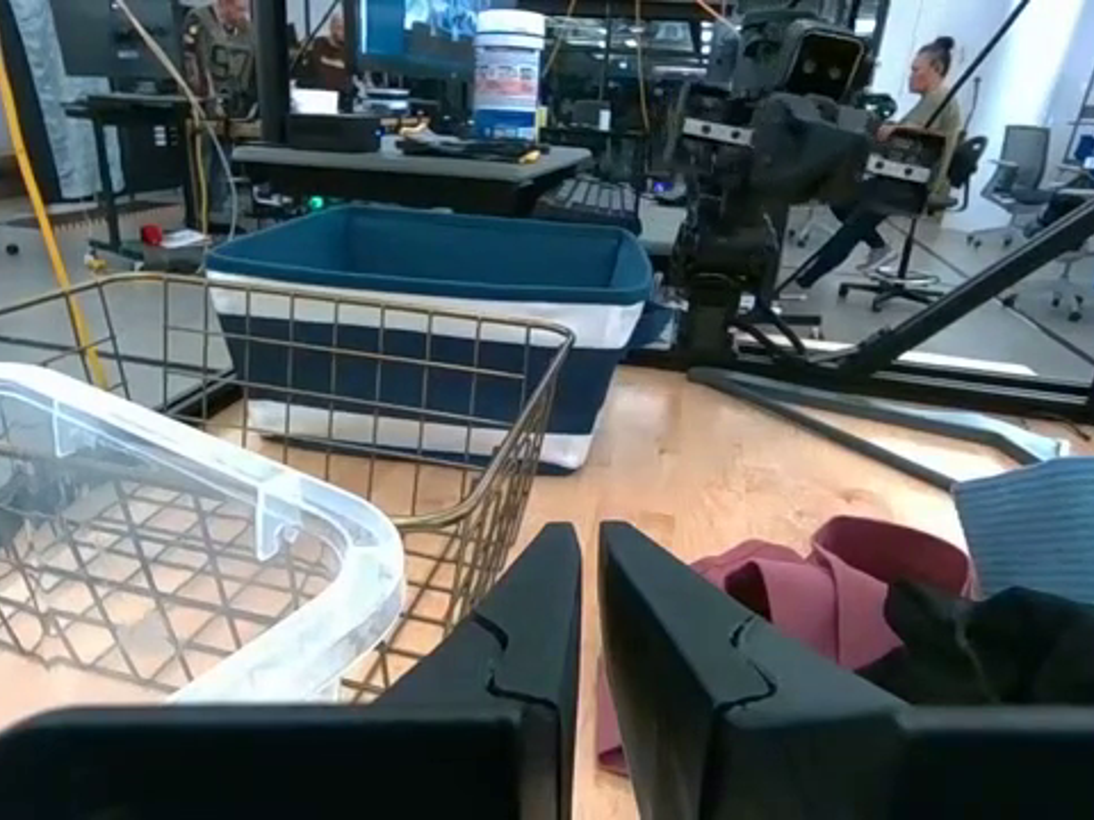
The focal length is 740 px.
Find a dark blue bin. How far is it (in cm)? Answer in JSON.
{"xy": [425, 260], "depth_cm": 70.0}
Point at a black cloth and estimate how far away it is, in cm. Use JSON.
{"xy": [1026, 648], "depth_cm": 24.0}
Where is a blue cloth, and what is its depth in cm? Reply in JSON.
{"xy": [1058, 515], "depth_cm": 29.9}
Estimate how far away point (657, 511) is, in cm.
46.8
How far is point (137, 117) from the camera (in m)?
4.314
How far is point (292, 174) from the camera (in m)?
1.132
